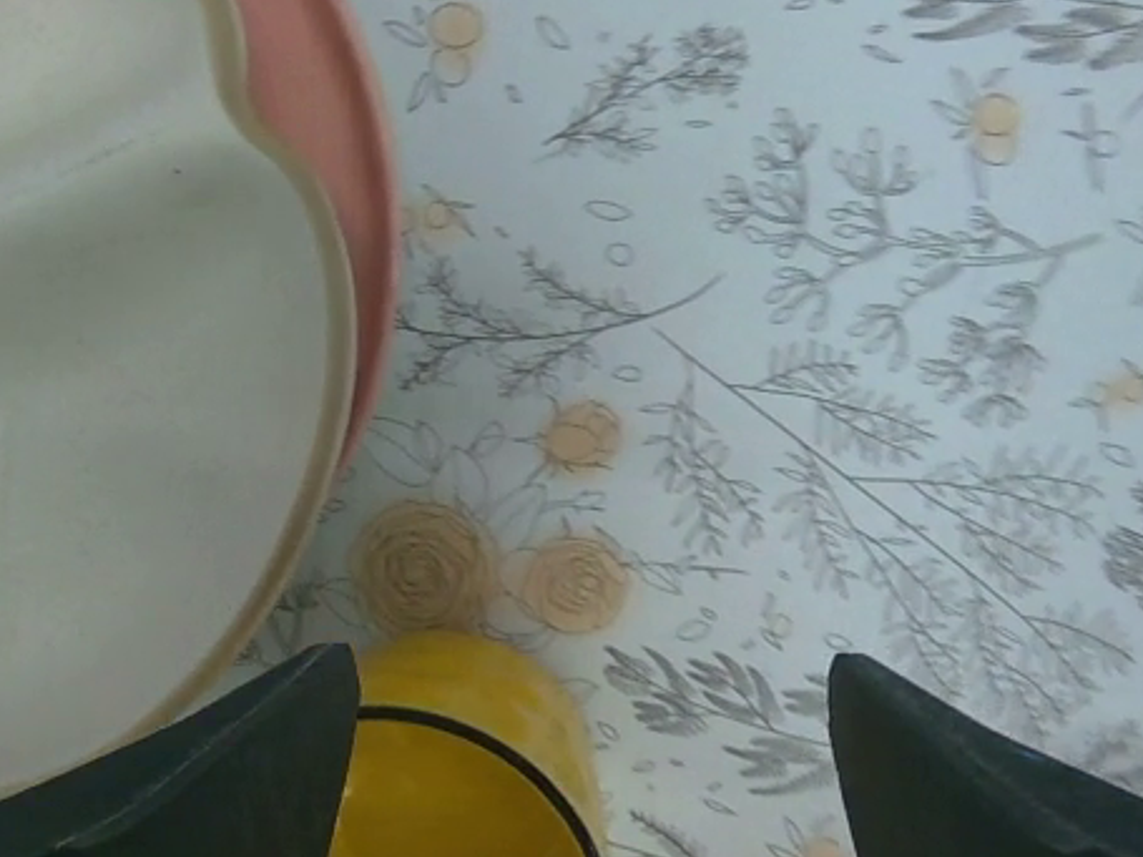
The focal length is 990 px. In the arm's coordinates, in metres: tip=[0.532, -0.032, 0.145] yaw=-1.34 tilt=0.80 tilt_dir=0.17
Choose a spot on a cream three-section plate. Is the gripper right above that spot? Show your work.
Cream three-section plate: at (69, 438)
Where the gripper would land: (571, 586)
Error right in the image ≈ -0.111 m
Error up in the image ≈ 0.037 m
Image right, in the arm's axes = (cos(yaw), sin(yaw)) = (cos(-1.34), sin(-1.34)) = (0.229, -0.973)
Image up, in the arm's axes = (-sin(yaw), cos(yaw)) = (0.973, 0.229)
Move = error right · image right + error up · image up = -0.111 · (0.229, -0.973) + 0.037 · (0.973, 0.229) = (0.011, 0.116) m
Target = tip + move = (0.532, -0.032) + (0.011, 0.116) = (0.543, 0.084) m
Distance to move = √(0.011² + 0.116²) = 0.117 m
Lined up (within 0.02 m)? 0.117 ≥ 0.02, so no
